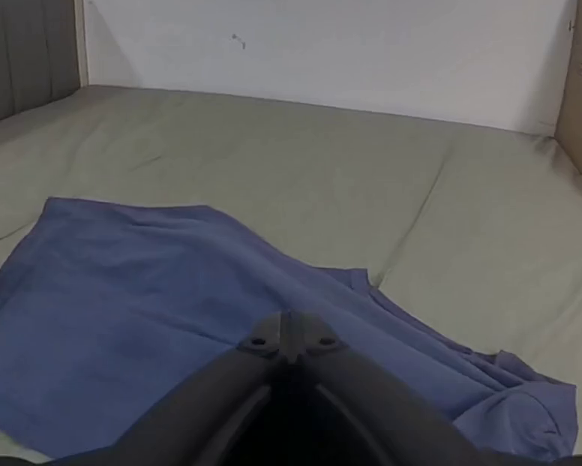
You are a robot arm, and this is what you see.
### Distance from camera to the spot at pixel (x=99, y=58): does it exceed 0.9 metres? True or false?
True.

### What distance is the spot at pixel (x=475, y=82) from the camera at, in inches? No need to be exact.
40 inches.

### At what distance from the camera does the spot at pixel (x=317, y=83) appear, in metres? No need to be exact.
1.15 metres.

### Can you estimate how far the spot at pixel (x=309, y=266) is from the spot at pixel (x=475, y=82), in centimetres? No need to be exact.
81 centimetres.

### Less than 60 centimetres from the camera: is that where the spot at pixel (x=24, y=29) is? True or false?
False.

